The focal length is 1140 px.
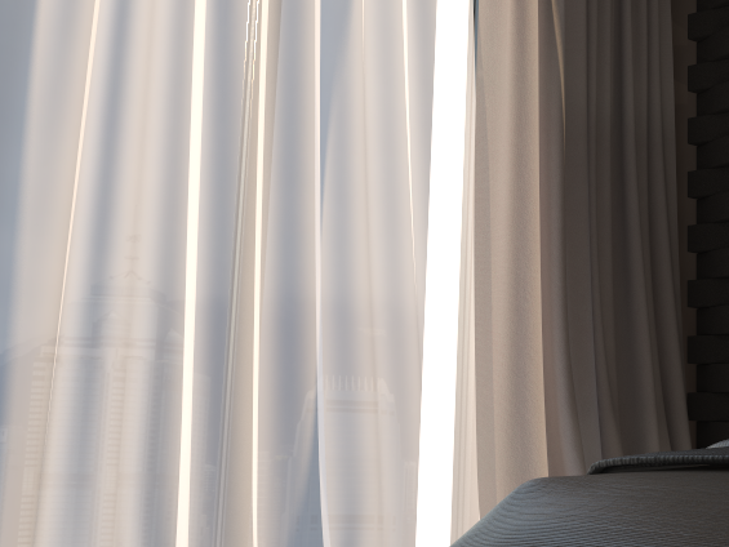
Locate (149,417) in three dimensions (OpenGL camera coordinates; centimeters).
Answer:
(-48, -33, -278)

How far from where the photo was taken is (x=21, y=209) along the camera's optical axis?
8.57 ft

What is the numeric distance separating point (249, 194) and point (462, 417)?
98 cm

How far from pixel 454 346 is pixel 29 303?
4.14 ft

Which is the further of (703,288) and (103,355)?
(703,288)

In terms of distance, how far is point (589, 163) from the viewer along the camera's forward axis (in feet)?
12.3

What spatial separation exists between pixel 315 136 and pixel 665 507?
2.02 meters

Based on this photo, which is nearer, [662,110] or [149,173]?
[149,173]

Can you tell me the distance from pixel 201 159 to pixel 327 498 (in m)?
0.92

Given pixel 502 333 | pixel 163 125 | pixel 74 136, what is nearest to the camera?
pixel 74 136

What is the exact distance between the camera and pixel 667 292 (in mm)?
3898

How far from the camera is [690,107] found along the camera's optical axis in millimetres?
4105

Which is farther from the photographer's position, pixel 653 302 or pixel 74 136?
pixel 653 302

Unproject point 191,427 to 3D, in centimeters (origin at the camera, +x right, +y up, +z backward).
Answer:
(-40, -37, -290)

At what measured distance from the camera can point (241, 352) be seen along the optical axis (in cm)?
288

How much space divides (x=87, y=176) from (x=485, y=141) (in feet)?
4.06

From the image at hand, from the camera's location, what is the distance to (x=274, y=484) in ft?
9.91

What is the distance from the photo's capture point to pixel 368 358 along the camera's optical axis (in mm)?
3164

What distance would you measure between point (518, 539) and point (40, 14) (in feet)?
6.03

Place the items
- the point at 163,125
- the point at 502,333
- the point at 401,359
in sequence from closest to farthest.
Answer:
the point at 163,125, the point at 401,359, the point at 502,333

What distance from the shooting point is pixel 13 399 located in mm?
2563

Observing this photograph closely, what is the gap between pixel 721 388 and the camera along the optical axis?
12.3 feet

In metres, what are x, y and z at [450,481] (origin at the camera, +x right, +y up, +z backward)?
(0.25, -0.61, -3.39)
